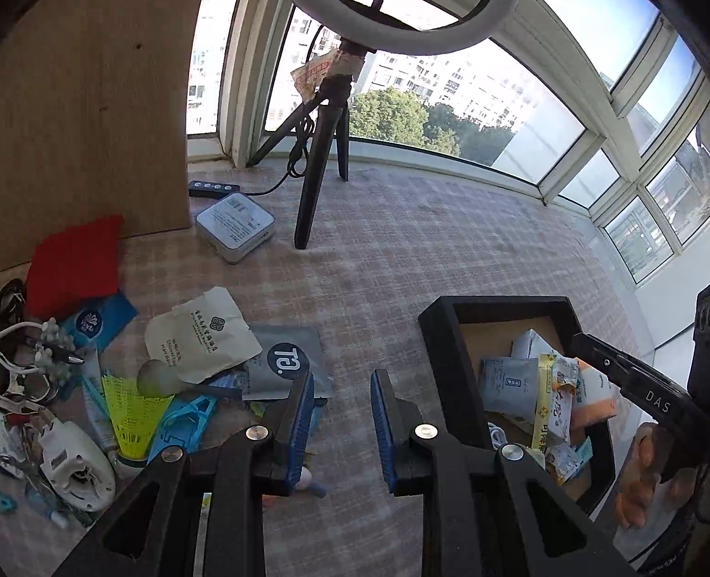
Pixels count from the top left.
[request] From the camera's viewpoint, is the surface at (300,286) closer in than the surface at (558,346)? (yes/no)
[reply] Yes.
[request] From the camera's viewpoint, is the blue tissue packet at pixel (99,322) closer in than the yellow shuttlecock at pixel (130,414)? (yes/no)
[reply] No.
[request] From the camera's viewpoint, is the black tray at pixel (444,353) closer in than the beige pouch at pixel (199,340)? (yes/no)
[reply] No.
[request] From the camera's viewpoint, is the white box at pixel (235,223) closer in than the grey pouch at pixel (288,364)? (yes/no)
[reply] No.
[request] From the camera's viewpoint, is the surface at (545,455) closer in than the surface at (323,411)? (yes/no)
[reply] No.
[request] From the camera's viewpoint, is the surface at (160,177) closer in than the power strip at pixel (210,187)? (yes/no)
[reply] Yes.
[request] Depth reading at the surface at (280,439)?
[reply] 7.1 centimeters.
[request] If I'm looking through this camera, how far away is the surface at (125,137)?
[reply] 17.0 centimeters.
